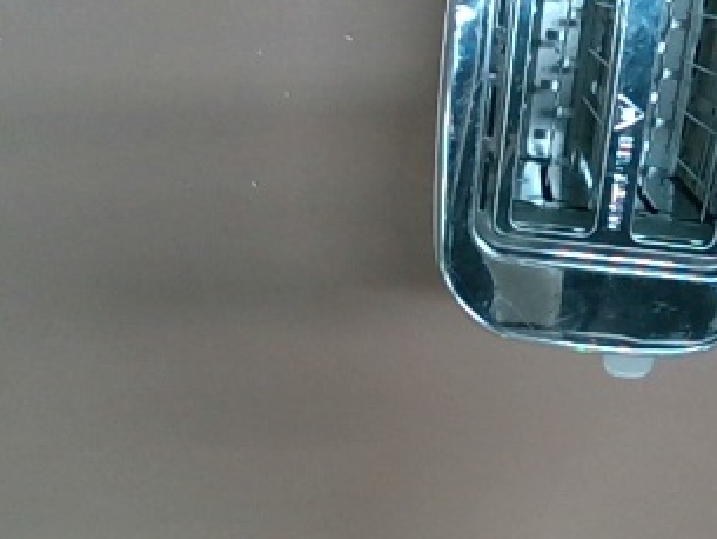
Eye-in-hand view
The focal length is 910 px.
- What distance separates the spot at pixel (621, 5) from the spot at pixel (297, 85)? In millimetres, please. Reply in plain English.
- The vector from the spot at pixel (621, 5) to the spot at pixel (297, 85) has a length of 247 millimetres.
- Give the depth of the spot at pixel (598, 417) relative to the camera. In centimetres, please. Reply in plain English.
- The spot at pixel (598, 417) is at a depth of 59.8 centimetres.
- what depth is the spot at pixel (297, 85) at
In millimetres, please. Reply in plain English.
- The depth of the spot at pixel (297, 85) is 566 millimetres.
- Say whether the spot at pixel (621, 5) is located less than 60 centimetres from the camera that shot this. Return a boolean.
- True
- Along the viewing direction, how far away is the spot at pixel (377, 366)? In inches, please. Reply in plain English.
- From where the picture was taken, the spot at pixel (377, 366) is about 24.1 inches away.
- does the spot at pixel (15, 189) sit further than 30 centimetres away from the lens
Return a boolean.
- True
